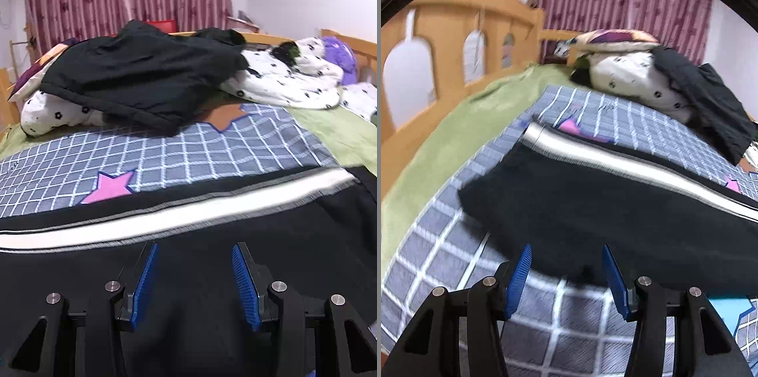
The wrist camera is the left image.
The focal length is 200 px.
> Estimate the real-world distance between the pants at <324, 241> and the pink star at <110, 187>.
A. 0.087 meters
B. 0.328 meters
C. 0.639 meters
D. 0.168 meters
B
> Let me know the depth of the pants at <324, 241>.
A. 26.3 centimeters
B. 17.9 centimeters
B
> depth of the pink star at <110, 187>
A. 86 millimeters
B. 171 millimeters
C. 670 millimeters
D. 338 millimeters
D
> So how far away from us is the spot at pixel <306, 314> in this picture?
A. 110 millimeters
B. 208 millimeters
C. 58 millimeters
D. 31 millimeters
C
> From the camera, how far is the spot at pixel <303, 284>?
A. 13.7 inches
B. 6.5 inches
B
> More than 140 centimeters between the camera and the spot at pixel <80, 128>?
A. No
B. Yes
A
